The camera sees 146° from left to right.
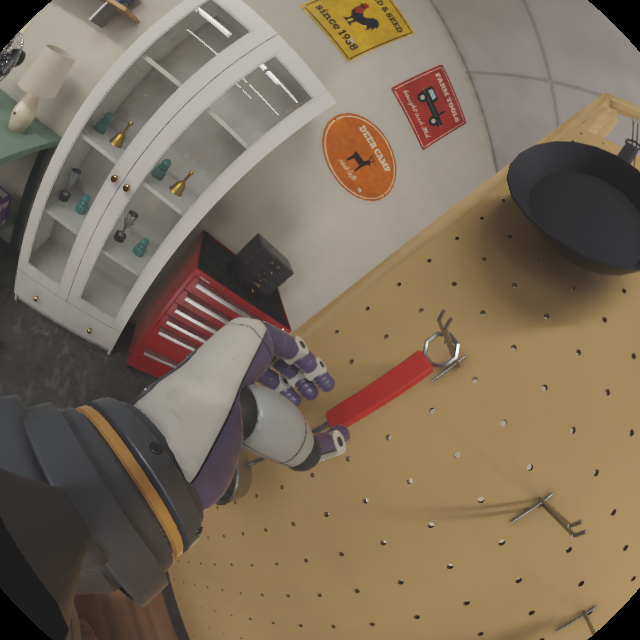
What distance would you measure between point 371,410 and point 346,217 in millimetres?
1594

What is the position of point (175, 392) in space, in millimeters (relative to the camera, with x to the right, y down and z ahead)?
(-47, 24, 70)

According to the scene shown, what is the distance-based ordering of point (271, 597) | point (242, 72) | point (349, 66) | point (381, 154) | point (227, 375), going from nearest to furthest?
point (227, 375)
point (271, 597)
point (242, 72)
point (349, 66)
point (381, 154)

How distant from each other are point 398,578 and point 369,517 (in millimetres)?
76

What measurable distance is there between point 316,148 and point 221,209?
2.141 ft

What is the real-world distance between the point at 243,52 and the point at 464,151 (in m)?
1.687

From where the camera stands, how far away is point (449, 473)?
17.3 cm

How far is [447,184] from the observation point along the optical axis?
159.1 centimetres

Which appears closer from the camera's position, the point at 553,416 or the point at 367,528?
the point at 553,416

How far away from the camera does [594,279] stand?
0.146 m

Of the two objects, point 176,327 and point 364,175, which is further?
point 364,175

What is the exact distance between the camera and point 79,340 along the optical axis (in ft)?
3.503

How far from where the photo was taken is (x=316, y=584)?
16.8 centimetres

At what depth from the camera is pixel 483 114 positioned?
1163mm

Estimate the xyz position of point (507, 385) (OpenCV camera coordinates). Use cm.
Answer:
(16.9, 5.9, 17.7)

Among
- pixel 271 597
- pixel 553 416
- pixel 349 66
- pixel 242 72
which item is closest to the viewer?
pixel 553 416

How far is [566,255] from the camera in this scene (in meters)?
0.137

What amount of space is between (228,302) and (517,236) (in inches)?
45.47

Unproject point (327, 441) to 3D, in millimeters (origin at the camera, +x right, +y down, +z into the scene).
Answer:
(4, 69, 132)

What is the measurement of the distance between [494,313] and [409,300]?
0.101m

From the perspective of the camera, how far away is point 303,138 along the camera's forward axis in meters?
1.145

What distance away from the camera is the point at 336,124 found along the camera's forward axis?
112.5cm

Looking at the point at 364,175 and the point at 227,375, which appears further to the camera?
the point at 364,175
